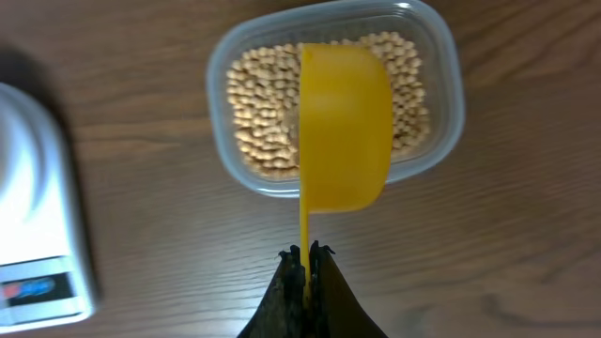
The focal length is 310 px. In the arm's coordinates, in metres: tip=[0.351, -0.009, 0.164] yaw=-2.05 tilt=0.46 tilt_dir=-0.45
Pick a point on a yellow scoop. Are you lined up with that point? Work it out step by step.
Yellow scoop: at (345, 113)
Going straight down, the gripper lands at: (301, 213)
Gap right in the image ≈ 0.014 m
Gap up in the image ≈ 0.051 m
Image right, in the arm's axes = (cos(yaw), sin(yaw)) = (cos(-2.05), sin(-2.05)) = (-0.461, -0.887)
Image up, in the arm's axes = (-sin(yaw), cos(yaw)) = (0.887, -0.461)
Move = gap right × image right + gap up × image up = 0.014 × (-0.461, -0.887) + 0.051 × (0.887, -0.461) = (0.039, -0.036) m
Goal = tip + move = (0.351, -0.009) + (0.039, -0.036) = (0.390, -0.045) m
Length of the move = √(0.039² + (-0.036)²) = 0.053 m
Lined up (within 0.02 m)? 0.053 ≥ 0.02, so no
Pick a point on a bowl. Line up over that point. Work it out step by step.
Bowl: at (336, 20)
Going straight down, the gripper lands at: (301, 213)
Gap right in the image ≈ 0.023 m
Gap up in the image ≈ 0.136 m
Image right, in the arm's axes = (cos(yaw), sin(yaw)) = (cos(-2.05), sin(-2.05)) = (-0.461, -0.887)
Image up, in the arm's axes = (-sin(yaw), cos(yaw)) = (0.887, -0.461)
Move = gap right × image right + gap up × image up = 0.023 × (-0.461, -0.887) + 0.136 × (0.887, -0.461) = (0.110, -0.083) m
Goal = tip + move = (0.351, -0.009) + (0.110, -0.083) = (0.461, -0.092) m
Length of the move = √(0.110² + (-0.083)²) = 0.138 m
Lined up to begin with (within 0.02 m)? 0.138 ≥ 0.02, so no
